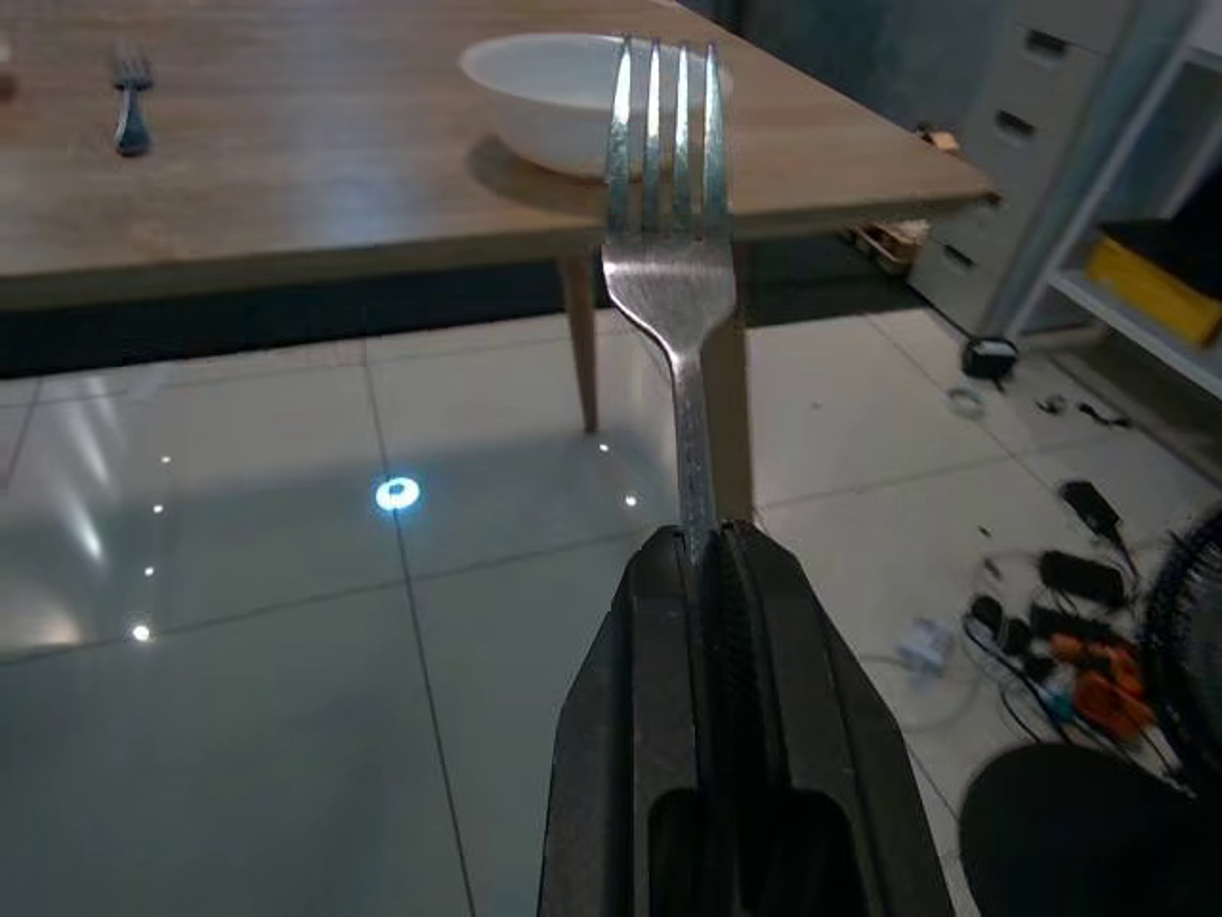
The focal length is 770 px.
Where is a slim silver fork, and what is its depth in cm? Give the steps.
Pixel: (669, 268)
Edges: (617, 307), (733, 298)
Size in pixels = √((733 − 617)² + (307 − 298)²) = 116 px
Physical size ≈ 1.9 cm
Depth = focal length × physical size ÷ size in pixels = 770 × 1.9 ÷ 116 = 12.6 cm
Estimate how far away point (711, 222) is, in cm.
13.7
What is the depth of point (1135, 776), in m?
0.898
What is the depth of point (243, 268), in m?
0.322
